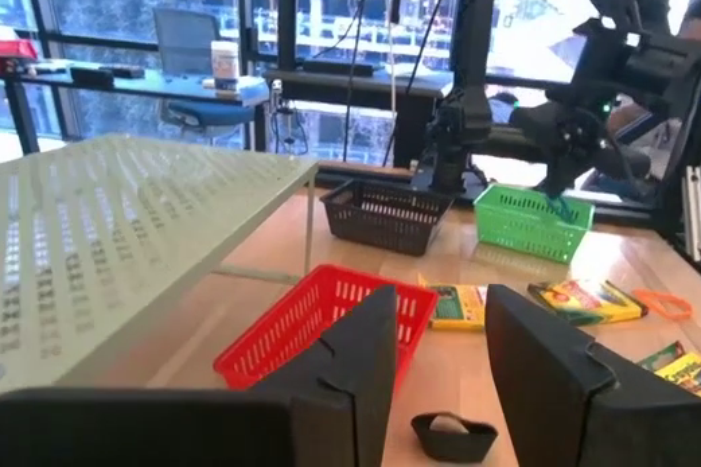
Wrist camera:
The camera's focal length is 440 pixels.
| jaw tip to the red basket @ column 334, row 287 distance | 0.297 m |
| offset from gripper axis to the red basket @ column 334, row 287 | 0.070 m to the left, 0.129 m down |
